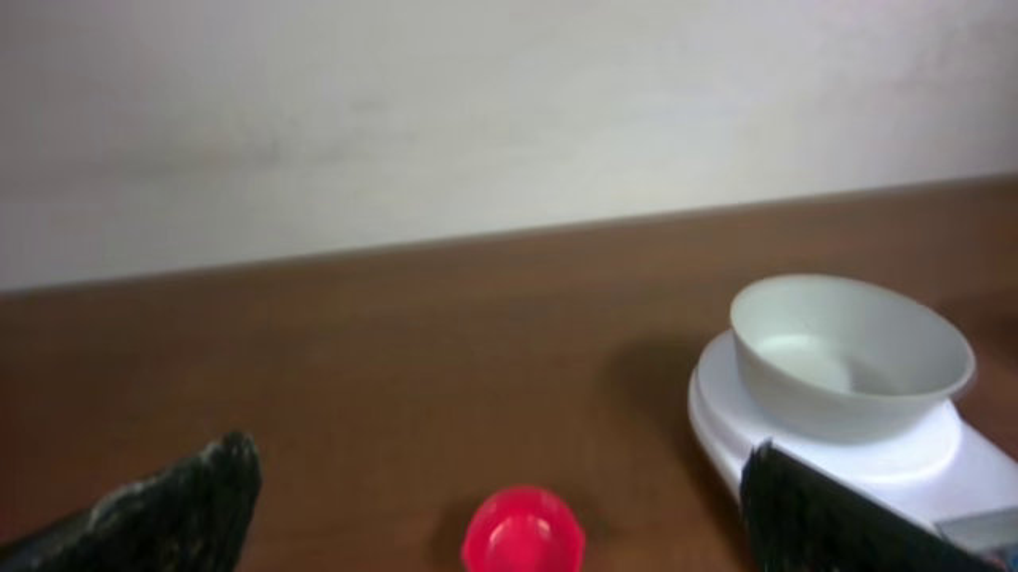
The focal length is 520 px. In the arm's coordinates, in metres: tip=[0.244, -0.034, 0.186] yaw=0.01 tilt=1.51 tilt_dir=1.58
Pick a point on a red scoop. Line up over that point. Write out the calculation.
Red scoop: pixel (525, 533)
Going straight down, the gripper lands: below the picture
Error right in the picture ≈ -0.005 m
Error up in the picture ≈ 0.106 m
Picture right, in the arm's axes = (cos(yaw), sin(yaw)) = (cos(0.01), sin(0.01)) = (1.000, 0.010)
Picture up, in the arm's axes = (-sin(yaw), cos(yaw)) = (-0.010, 1.000)
Move = error right · picture right + error up · picture up = -0.005 · (1.000, 0.010) + 0.106 · (-0.010, 1.000) = (-0.006, 0.106) m
Goal = tip + move = (0.244, -0.034) + (-0.006, 0.106) = (0.238, 0.072) m
Length of the move = √((-0.006)² + 0.106²) = 0.106 m
Lined up before the move (within 0.02 m)? 0.106 ≥ 0.02, so no
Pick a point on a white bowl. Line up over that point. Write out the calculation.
White bowl: pixel (853, 358)
Going straight down, the gripper lands: below the picture
Error right in the picture ≈ 0.214 m
Error up in the picture ≈ 0.202 m
Picture right, in the arm's axes = (cos(yaw), sin(yaw)) = (cos(0.01), sin(0.01)) = (1.000, 0.010)
Picture up, in the arm's axes = (-sin(yaw), cos(yaw)) = (-0.010, 1.000)
Move = error right · picture right + error up · picture up = 0.214 · (1.000, 0.010) + 0.202 · (-0.010, 1.000) = (0.212, 0.204) m
Goal = tip + move = (0.244, -0.034) + (0.212, 0.204) = (0.456, 0.170) m
Length of the move = √(0.212² + 0.204²) = 0.294 m
Lined up before the move (within 0.02 m)? 0.294 ≥ 0.02, so no
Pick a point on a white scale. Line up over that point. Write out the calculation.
White scale: pixel (934, 471)
Going straight down, the gripper lands: below the picture
Error right in the picture ≈ 0.215 m
Error up in the picture ≈ 0.122 m
Picture right, in the arm's axes = (cos(yaw), sin(yaw)) = (cos(0.01), sin(0.01)) = (1.000, 0.010)
Picture up, in the arm's axes = (-sin(yaw), cos(yaw)) = (-0.010, 1.000)
Move = error right · picture right + error up · picture up = 0.215 · (1.000, 0.010) + 0.122 · (-0.010, 1.000) = (0.214, 0.124) m
Goal = tip + move = (0.244, -0.034) + (0.214, 0.124) = (0.458, 0.090) m
Length of the move = √(0.214² + 0.124²) = 0.247 m
Lined up before the move (within 0.02 m)? 0.247 ≥ 0.02, so no
